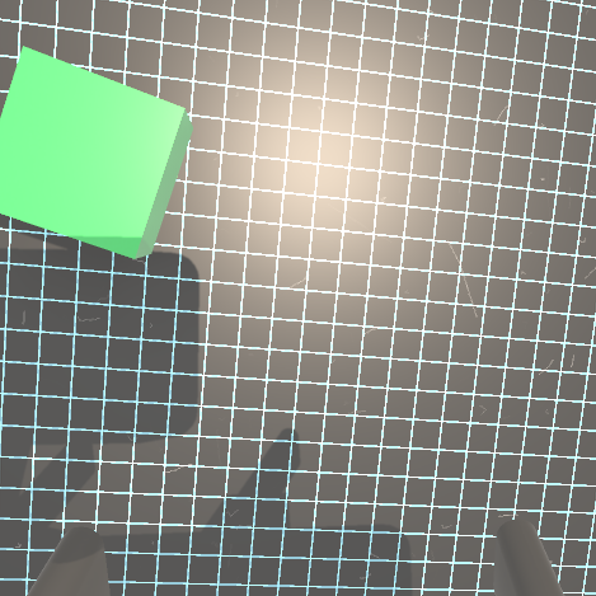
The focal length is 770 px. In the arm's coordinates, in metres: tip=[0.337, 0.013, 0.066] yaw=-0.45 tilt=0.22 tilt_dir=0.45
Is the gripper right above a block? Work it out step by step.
Block: at (84, 155)
Going straight down, the gripper lands at: (262, 359)
Gap right in the image: about -0.044 m
Gap up in the image: about 0.061 m
Image right, in the arm's axes = (cos(yaw), sin(yaw)) = (cos(-0.45), sin(-0.45)) = (0.900, -0.435)
Image up, in the arm's axes = (-sin(yaw), cos(yaw)) = (0.435, 0.900)
Move = gap right * image right + gap up * image up = -0.044 * (0.900, -0.435) + 0.061 * (0.435, 0.900) = (-0.013, 0.074) m
Target = tip + move = (0.337, 0.013) + (-0.013, 0.074) = (0.324, 0.087) m
Length of the move = sqrt((-0.013)^2 + 0.074^2) = 0.075 m
Lined up (within 0.02 m)? 0.075 >= 0.02, so no
